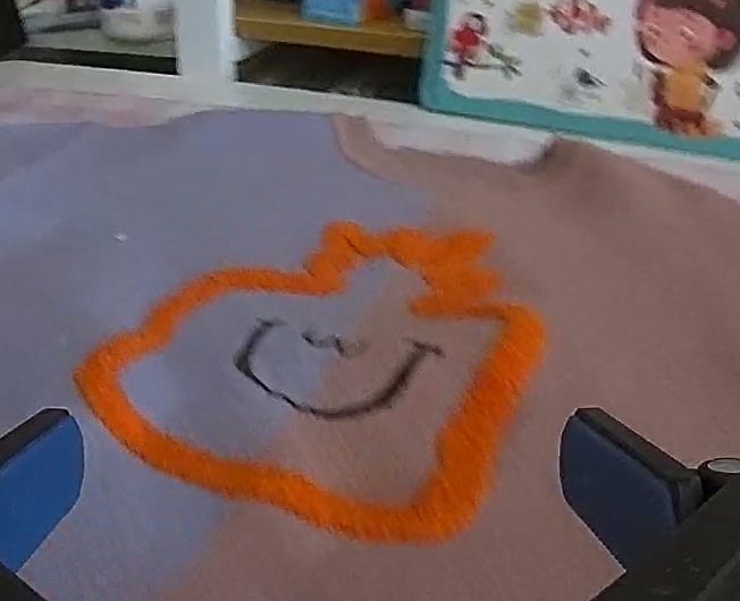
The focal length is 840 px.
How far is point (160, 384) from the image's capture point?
10.45 inches

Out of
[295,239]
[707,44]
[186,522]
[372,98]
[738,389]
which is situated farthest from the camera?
[372,98]

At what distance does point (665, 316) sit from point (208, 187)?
0.22 metres

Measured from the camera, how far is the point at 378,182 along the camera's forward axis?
41.4 centimetres

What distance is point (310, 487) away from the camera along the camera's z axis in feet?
0.76

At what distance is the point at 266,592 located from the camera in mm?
201

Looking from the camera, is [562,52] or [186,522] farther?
[562,52]

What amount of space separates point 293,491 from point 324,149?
245 mm

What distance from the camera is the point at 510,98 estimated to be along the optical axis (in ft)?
1.69

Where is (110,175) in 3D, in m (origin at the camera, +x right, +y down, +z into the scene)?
(-0.129, -0.061, 0.404)

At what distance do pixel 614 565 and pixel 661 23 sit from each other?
1.228ft

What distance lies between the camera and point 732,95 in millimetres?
472

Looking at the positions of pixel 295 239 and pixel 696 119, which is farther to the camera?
pixel 696 119

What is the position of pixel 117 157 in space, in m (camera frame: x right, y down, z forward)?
(-0.131, -0.074, 0.422)

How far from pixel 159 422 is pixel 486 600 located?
0.365 ft

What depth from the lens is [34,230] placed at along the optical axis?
35.4 centimetres

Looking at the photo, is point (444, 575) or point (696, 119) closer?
point (444, 575)

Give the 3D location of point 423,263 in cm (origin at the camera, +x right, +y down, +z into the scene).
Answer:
(2.2, -1.5, 34.6)

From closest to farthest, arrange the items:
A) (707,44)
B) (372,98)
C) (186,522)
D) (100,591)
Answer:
(100,591) → (186,522) → (707,44) → (372,98)

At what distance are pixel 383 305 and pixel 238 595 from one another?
145 millimetres

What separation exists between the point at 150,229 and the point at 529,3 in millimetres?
284

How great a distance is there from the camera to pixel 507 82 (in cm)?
51.4

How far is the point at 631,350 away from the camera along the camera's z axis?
29.0 cm
